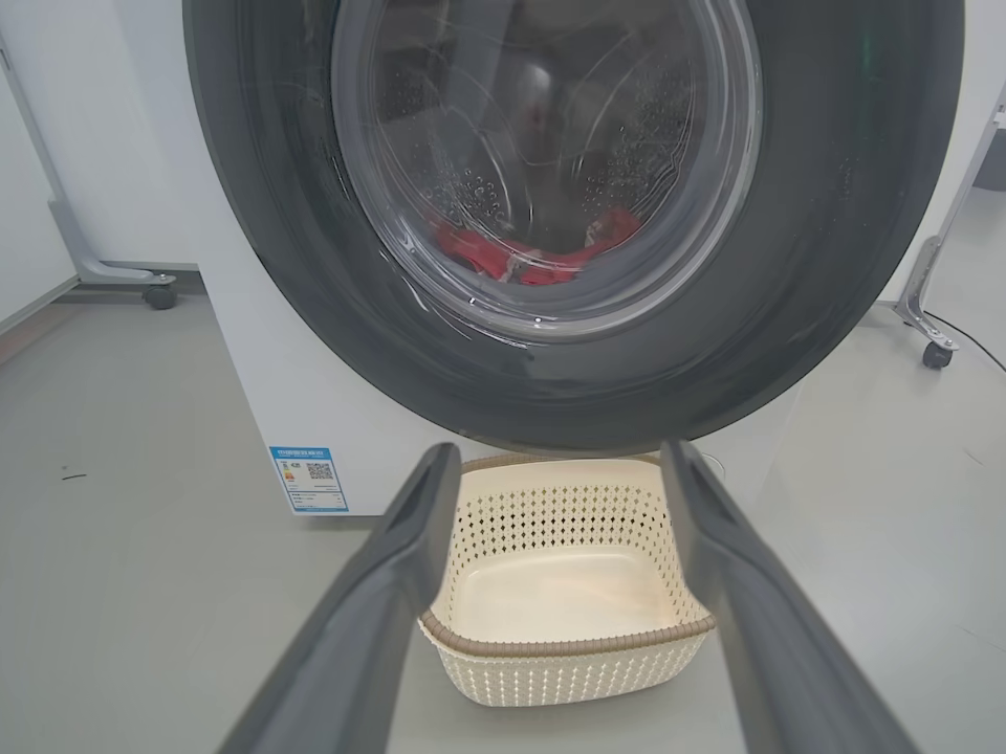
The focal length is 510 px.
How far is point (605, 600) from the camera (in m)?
0.503
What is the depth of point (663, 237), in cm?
41.3
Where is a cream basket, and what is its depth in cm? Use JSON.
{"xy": [563, 621], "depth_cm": 48.3}
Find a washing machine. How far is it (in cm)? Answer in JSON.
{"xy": [548, 211], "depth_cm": 41.7}
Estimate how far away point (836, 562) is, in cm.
56.9
